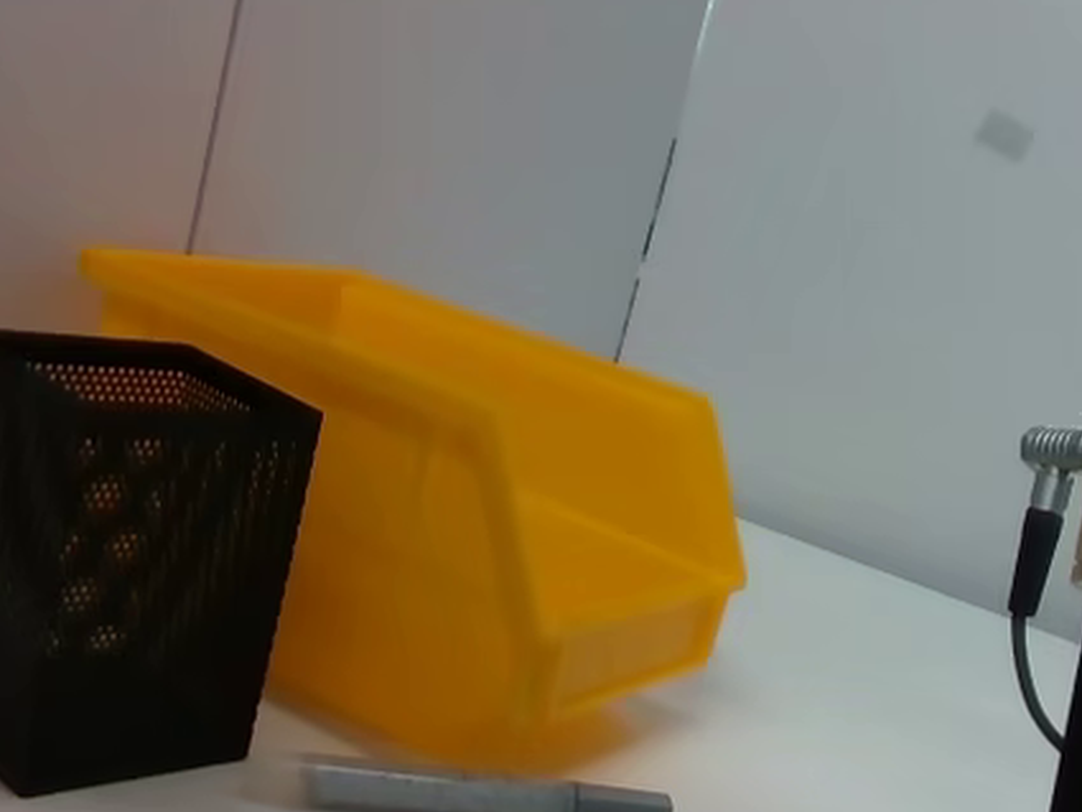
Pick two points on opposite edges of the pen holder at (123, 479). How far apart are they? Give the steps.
True size ≈ 13.5 cm
Edges: (72, 788), (148, 341)
Size in the image = sqrt((148 - 72)^2 + (788 - 341)^2) = 453 px
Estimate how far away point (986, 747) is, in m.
0.661
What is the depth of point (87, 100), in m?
0.550
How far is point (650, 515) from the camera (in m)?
0.587
